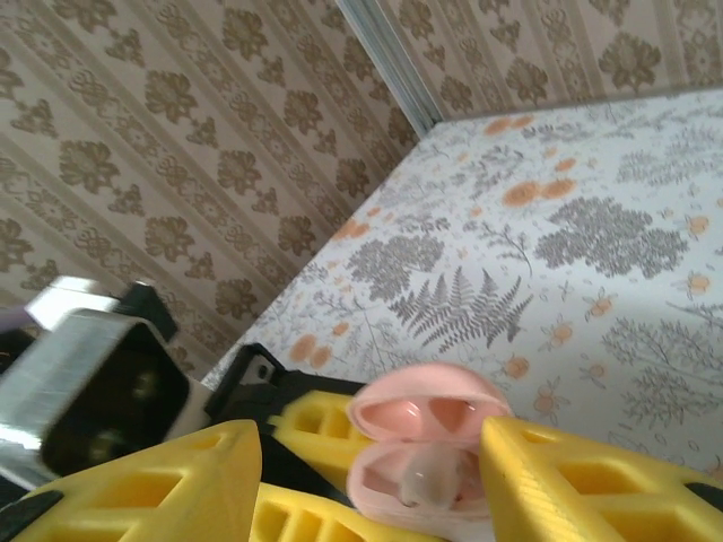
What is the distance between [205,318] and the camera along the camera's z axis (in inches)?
26.80

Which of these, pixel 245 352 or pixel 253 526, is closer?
pixel 253 526

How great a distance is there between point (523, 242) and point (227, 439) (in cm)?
40.0

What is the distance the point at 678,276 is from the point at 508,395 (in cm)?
14.9

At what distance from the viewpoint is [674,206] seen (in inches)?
14.04

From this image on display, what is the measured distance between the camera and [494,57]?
627mm

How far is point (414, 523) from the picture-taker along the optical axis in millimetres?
112

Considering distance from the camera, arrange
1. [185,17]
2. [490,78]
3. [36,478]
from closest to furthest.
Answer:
[36,478], [185,17], [490,78]

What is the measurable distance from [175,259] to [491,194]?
44.9 centimetres

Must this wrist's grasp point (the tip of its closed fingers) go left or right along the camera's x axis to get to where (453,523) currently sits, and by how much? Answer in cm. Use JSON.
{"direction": "right", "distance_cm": 2.0}

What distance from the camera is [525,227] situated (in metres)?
0.44

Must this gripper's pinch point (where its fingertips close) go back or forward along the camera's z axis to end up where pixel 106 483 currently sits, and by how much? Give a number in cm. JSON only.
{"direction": "back", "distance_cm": 2.7}

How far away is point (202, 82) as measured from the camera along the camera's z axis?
61.6cm

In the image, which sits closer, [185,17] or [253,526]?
[253,526]

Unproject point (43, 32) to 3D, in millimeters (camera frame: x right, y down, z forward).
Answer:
(-379, -282, 515)

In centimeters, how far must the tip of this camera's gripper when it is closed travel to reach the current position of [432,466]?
2.5

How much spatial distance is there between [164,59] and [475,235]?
1.545 ft

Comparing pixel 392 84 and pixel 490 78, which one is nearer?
pixel 490 78

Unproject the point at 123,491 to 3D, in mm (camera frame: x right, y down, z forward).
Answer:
(-38, 35, 69)

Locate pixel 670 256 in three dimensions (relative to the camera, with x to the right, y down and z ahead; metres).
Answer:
(0.230, -0.010, 0.328)

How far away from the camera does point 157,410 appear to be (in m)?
0.13

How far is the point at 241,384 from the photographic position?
0.18m

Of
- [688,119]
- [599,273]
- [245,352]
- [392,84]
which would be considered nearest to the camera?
[245,352]

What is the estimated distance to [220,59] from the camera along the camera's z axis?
62.2 centimetres

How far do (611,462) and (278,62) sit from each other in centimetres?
71.0

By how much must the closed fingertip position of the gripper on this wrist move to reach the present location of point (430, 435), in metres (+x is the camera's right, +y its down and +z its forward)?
(0.017, 0.010, 0.030)

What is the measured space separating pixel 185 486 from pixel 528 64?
2.192ft
